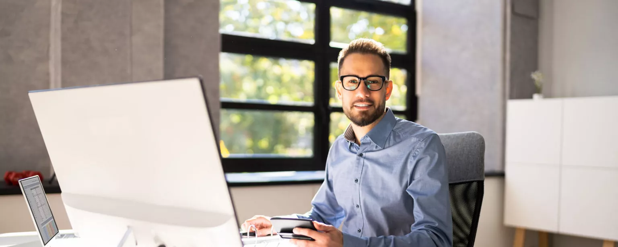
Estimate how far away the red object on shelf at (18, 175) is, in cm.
237.7
